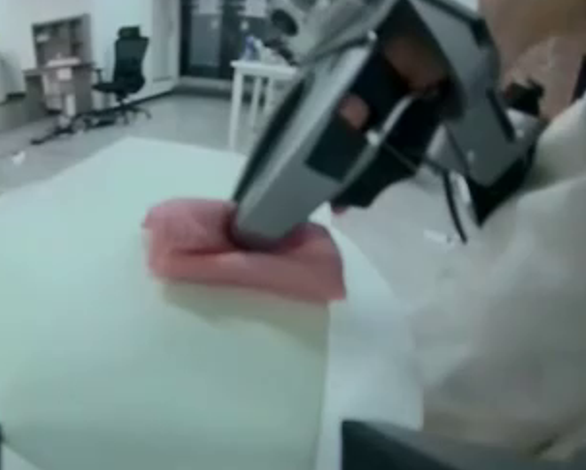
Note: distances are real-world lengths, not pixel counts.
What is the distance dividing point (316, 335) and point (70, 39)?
404.4 centimetres

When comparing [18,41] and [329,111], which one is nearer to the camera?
[329,111]

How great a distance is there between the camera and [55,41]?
2391mm

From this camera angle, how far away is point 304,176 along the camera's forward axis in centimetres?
12.5

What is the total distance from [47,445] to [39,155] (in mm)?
2887

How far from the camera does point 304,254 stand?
0.500 ft

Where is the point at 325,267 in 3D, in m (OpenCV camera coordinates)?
(0.017, 0.016, 0.153)

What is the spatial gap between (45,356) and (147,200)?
4.45 inches

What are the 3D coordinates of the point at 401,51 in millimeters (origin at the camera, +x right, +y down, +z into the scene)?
(47, -73, 117)

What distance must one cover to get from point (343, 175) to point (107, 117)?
11.775ft

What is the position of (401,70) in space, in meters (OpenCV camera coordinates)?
(0.048, -0.068, 0.123)

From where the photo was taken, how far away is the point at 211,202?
0.490 ft

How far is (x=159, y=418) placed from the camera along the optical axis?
0.080 meters

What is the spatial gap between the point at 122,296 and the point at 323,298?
0.100m

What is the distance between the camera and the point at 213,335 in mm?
110

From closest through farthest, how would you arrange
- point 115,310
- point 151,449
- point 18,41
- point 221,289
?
point 151,449
point 115,310
point 221,289
point 18,41

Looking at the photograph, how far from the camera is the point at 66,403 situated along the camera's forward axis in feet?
0.228

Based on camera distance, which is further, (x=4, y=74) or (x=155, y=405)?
(x=4, y=74)

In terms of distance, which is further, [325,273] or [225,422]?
[325,273]

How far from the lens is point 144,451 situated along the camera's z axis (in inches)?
2.77

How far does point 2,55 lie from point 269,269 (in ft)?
15.740

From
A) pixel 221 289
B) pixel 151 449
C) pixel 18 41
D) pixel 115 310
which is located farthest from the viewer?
pixel 18 41

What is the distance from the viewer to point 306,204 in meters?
0.133
